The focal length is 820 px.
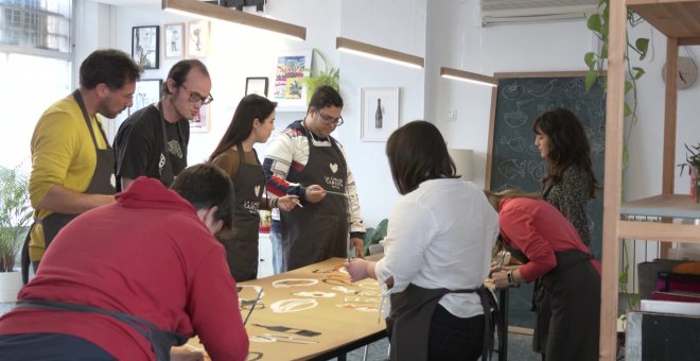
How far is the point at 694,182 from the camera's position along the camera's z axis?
2.44 meters

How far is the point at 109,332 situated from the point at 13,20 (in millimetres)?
7973

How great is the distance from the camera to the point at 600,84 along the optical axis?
23.1 ft

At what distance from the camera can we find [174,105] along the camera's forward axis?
3.67 meters

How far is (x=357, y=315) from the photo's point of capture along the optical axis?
10.7 feet

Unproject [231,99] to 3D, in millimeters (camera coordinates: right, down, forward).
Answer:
(-1308, -897, 9086)

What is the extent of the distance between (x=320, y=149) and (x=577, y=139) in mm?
1480

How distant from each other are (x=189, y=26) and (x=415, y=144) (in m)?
6.93

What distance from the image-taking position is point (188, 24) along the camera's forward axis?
9.29m

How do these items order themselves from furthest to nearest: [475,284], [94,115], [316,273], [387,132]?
1. [387,132]
2. [316,273]
3. [94,115]
4. [475,284]

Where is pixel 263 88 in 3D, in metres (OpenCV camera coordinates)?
(-0.92, -0.98, 8.79)

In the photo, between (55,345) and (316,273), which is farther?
(316,273)

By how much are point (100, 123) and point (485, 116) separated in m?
4.83

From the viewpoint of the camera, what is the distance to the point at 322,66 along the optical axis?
841 centimetres

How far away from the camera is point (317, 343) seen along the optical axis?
2.76 m

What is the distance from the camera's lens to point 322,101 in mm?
4754

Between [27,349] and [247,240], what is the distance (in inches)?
89.1

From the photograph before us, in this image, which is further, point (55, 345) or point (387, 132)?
point (387, 132)

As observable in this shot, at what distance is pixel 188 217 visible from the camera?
2.10 m

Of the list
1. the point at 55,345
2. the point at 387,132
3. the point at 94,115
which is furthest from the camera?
the point at 387,132

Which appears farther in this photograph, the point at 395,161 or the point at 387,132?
the point at 387,132

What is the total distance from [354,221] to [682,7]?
2883mm

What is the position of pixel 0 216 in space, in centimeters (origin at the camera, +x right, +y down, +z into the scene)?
(-332, 34, 780)
